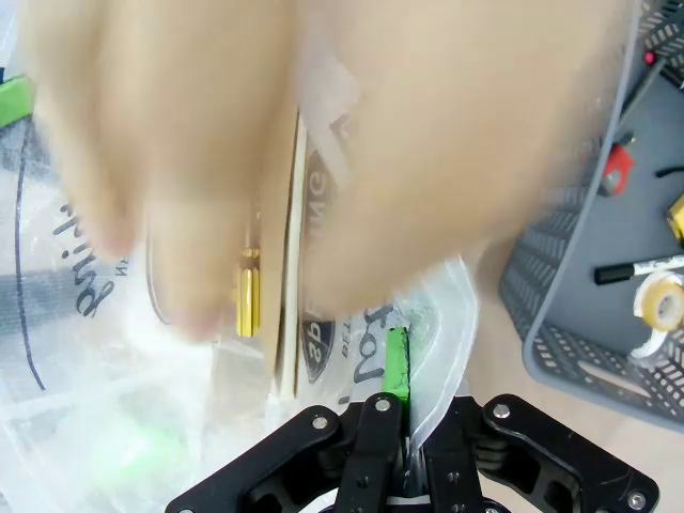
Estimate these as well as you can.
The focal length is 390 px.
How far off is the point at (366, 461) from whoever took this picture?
That's 3.3 inches.
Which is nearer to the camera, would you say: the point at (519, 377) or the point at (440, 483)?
It's the point at (440, 483).
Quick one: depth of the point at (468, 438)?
3.5 inches, roughly.
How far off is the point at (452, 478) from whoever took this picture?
Close to 2.9 inches.
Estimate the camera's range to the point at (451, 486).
Maybe 2.8 inches.
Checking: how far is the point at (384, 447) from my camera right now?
3.4 inches, roughly.
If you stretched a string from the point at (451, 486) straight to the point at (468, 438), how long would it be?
Close to 0.8 inches.
